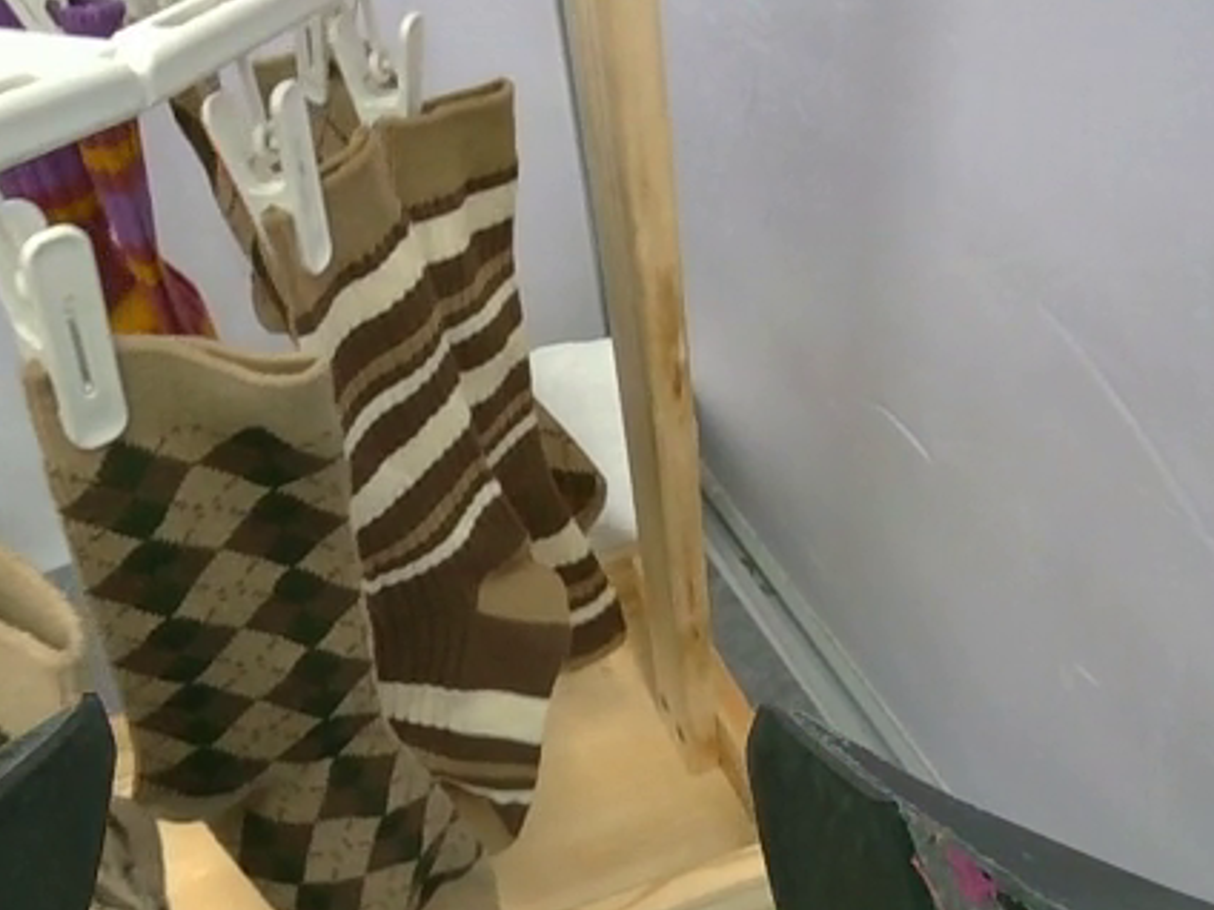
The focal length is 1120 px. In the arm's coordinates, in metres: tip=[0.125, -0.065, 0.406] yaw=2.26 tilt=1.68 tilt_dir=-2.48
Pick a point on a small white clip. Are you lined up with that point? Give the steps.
Small white clip: at (382, 87)
Where the gripper would land if lowered straight down: below the picture
Offset right in the picture ≈ -0.023 m
Offset up in the picture ≈ 0.310 m
Picture right, in the arm's axes = (cos(yaw), sin(yaw)) = (cos(2.26), sin(2.26)) = (-0.636, 0.772)
Picture up, in the arm's axes = (-sin(yaw), cos(yaw)) = (-0.772, -0.636)
Move = offset right × picture right + offset up × picture up = -0.023 × (-0.636, 0.772) + 0.310 × (-0.772, -0.636) = (-0.225, -0.215) m
Target = tip + move = (0.125, -0.065) + (-0.225, -0.215) = (-0.100, -0.280) m
Distance to move = √((-0.225)² + (-0.215)²) = 0.311 m
Lined up (within 0.02 m)? 0.311 ≥ 0.02, so no
